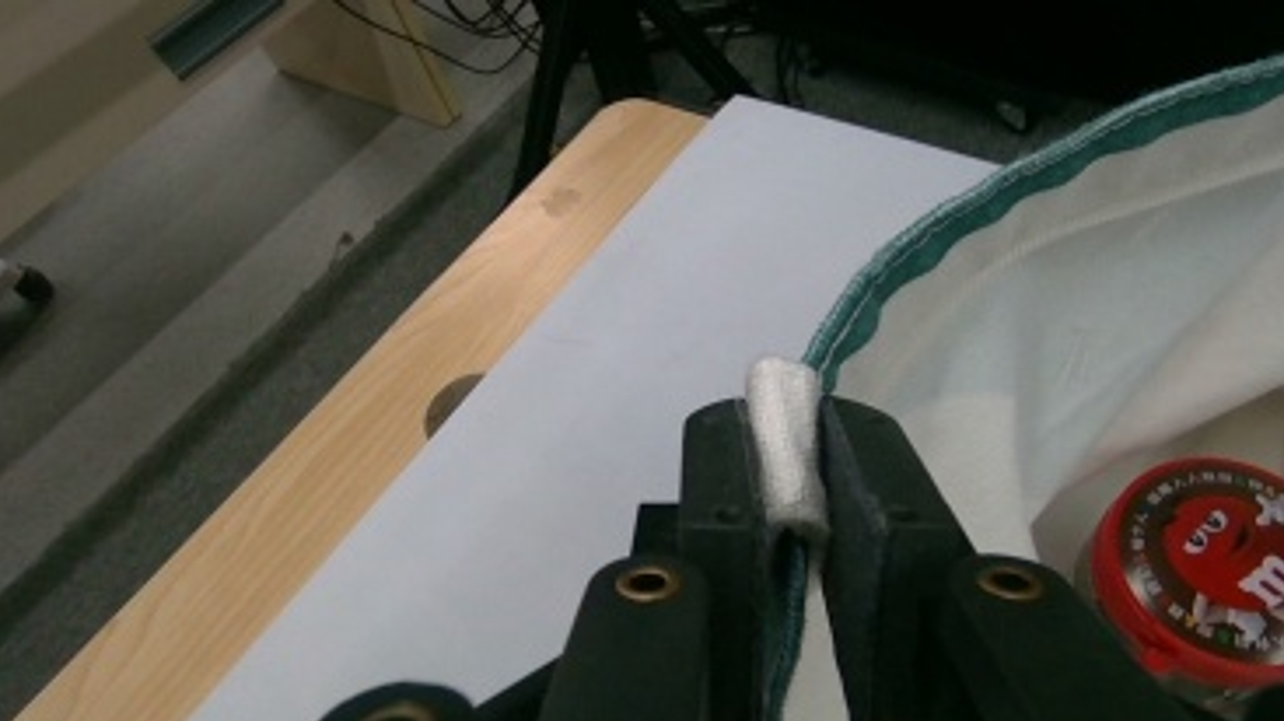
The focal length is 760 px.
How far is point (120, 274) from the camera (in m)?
1.458
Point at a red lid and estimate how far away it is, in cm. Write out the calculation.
Position in the image: (1229, 586)
Edges: (1228, 460), (1228, 684)
Size in pixels = 684 − 460 = 224 px
Physical size ≈ 6.5 cm
Distance from the camera = focal length × physical size / size in pixels = 760 × 6.5 / 224 = 22.1 cm
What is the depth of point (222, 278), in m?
1.403
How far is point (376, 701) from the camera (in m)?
0.059
